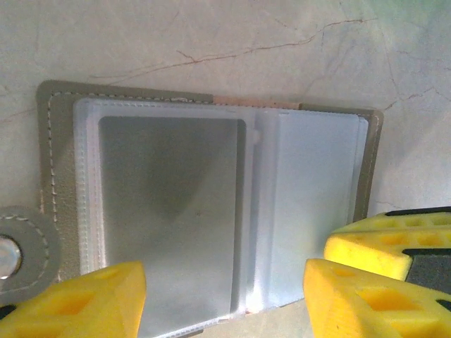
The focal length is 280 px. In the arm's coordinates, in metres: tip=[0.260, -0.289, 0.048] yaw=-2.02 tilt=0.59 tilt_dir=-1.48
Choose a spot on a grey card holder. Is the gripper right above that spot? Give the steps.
Grey card holder: at (218, 190)
Where the gripper would land: (194, 247)
Error right in the image ≈ 0.012 m
Error up in the image ≈ 0.022 m
Image right, in the arm's axes = (cos(yaw), sin(yaw)) = (cos(-2.02), sin(-2.02)) = (-0.434, -0.901)
Image up, in the arm's axes = (-sin(yaw), cos(yaw)) = (0.901, -0.434)
Move = error right · image right + error up · image up = 0.012 · (-0.434, -0.901) + 0.022 · (0.901, -0.434) = (0.015, -0.020) m
New position = tip + move = (0.260, -0.289) + (0.015, -0.020) = (0.275, -0.309) m
Length of the move = √(0.015² + (-0.020)²) = 0.025 m
Lined up (within 0.02 m)? 0.025 ≥ 0.02, so no
